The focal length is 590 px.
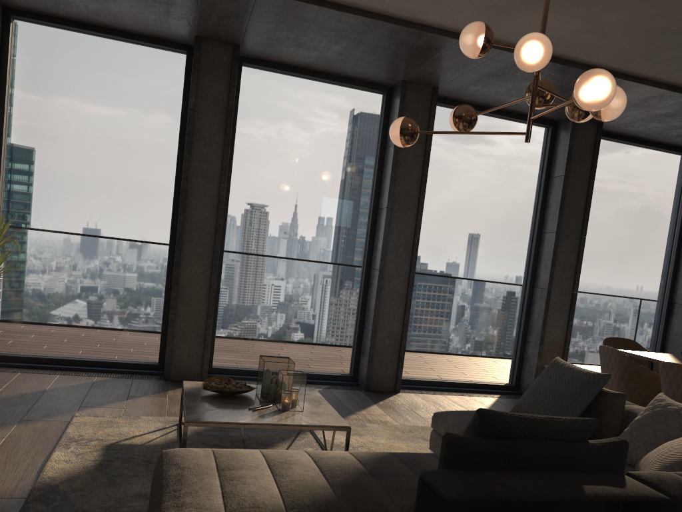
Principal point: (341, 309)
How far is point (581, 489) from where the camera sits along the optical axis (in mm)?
2008

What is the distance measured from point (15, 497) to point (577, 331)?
589cm

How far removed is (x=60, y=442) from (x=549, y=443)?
272cm

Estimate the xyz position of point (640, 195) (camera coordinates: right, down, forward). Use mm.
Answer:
(3457, -1319, 6792)

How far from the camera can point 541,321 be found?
6.32 m

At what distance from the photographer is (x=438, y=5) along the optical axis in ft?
13.2

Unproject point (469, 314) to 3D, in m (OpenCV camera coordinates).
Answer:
(1.40, 0.05, 6.37)

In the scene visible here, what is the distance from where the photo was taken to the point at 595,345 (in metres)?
6.86

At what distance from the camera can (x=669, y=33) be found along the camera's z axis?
4041mm

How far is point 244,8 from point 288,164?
1.58 m

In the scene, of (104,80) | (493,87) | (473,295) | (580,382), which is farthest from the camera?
(473,295)

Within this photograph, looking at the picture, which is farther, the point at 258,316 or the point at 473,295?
the point at 473,295

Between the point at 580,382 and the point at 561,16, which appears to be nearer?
the point at 580,382

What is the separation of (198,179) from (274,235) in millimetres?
902

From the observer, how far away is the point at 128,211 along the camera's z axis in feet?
17.5

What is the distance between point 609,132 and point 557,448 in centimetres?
549

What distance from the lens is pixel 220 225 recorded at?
5.26 meters

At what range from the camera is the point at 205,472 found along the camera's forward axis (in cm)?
232

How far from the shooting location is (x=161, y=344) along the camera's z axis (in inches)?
216

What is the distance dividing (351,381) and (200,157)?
8.59 feet

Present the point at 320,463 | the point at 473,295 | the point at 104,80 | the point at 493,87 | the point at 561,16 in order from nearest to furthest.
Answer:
the point at 320,463, the point at 561,16, the point at 104,80, the point at 493,87, the point at 473,295

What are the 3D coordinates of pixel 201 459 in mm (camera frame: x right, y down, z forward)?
(-585, 624, 2465)

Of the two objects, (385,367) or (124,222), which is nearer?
(124,222)
